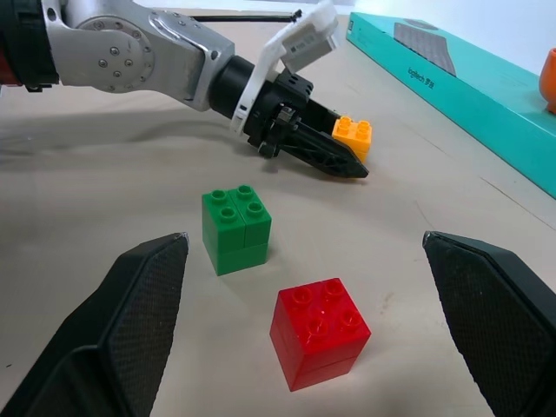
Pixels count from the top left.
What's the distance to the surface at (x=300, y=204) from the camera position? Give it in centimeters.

24.5 centimeters

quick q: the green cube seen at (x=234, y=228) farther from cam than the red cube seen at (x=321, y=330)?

Yes

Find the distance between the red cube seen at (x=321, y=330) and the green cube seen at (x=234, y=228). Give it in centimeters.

6.8 centimeters

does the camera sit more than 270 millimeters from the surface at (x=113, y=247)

No

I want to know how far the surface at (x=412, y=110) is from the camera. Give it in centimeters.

41.4 centimeters

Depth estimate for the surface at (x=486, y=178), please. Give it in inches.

12.5 inches

